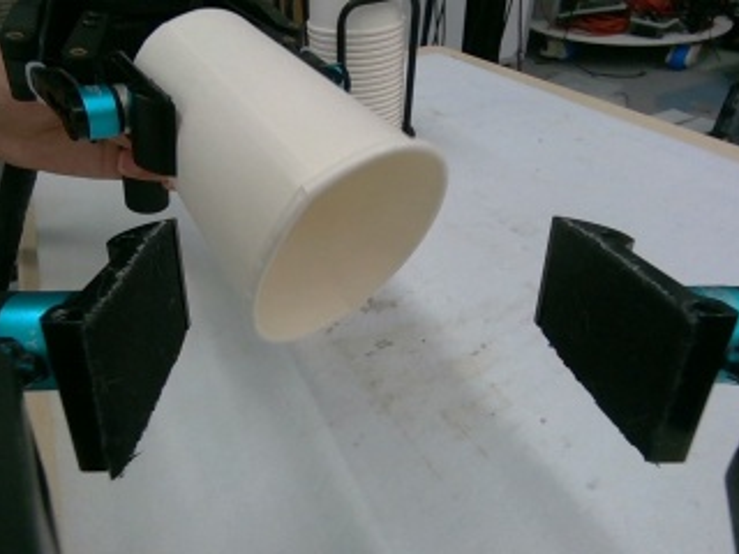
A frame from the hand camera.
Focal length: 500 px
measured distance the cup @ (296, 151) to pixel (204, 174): 3.3 centimeters
